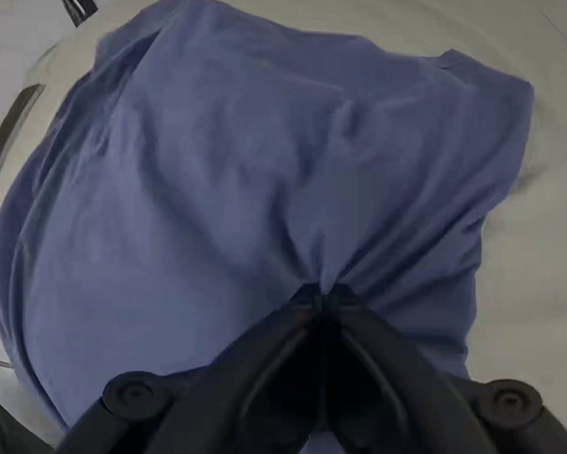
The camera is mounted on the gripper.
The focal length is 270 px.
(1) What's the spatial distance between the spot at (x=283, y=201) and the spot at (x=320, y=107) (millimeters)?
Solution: Around 63mm.
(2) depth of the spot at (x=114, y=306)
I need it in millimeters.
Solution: Around 158mm.
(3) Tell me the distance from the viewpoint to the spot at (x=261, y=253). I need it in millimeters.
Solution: Around 141mm.
